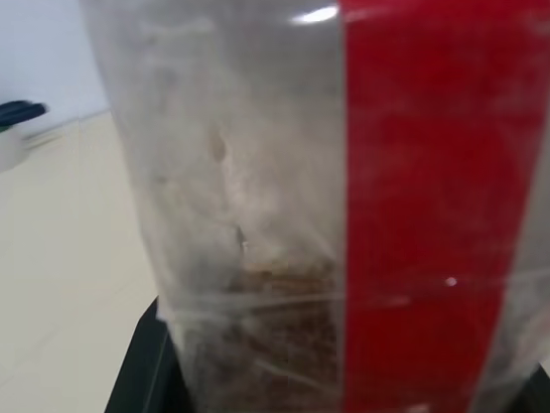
Can you see whether the point at (x=159, y=389) or the point at (x=13, y=389) is farther from the camera? -> the point at (x=13, y=389)
Can you see whether the point at (x=23, y=383) or the point at (x=542, y=411) is farther from the camera? -> the point at (x=23, y=383)
Can you see whether the point at (x=38, y=352) or the point at (x=13, y=154) is farther from the camera? -> the point at (x=13, y=154)
How far from the point at (x=13, y=154) is the point at (x=13, y=389)? -> about 37.4cm
Could you tell me how far apart the point at (x=38, y=352) and the point at (x=23, y=383) really are? -> about 2.1cm
Please estimate how far the point at (x=159, y=389) lies from the point at (x=542, y=411). -> about 5.9cm
